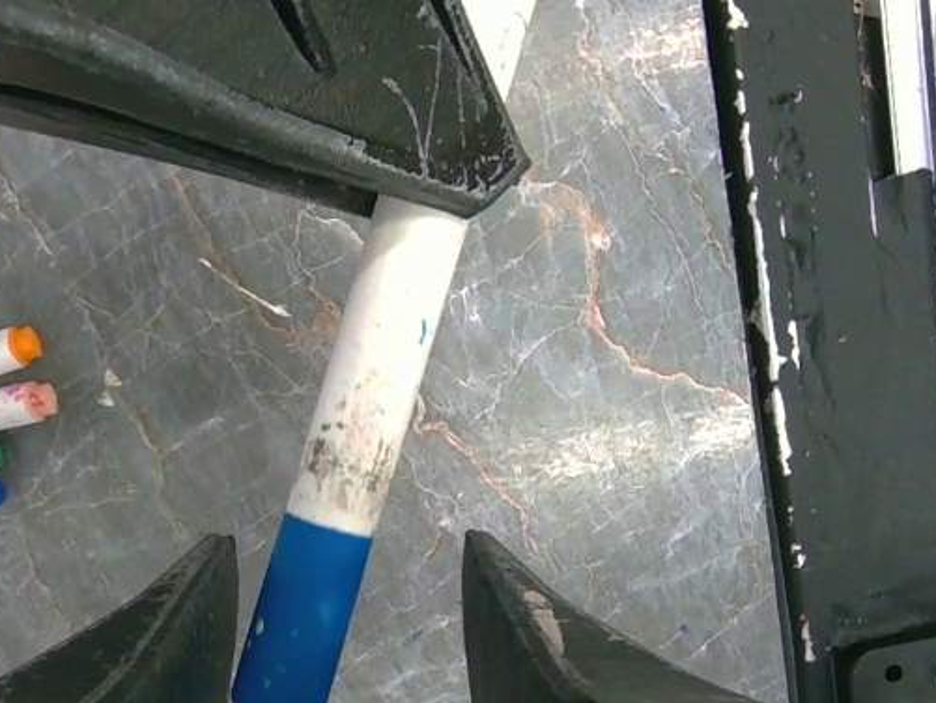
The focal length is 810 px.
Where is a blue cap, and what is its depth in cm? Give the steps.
Location: (303, 608)
Opposite edges: (255, 612), (345, 637)
Apparent size = sqrt((345 - 255)^2 + (637 - 612)^2) = 93 px
Real size ≈ 1.4 cm
Depth = focal length * real size / apparent size = 810 * 1.4 / 93 = 12.2 cm
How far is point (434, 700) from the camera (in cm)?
28.6
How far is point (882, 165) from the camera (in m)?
0.258
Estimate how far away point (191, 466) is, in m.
0.272
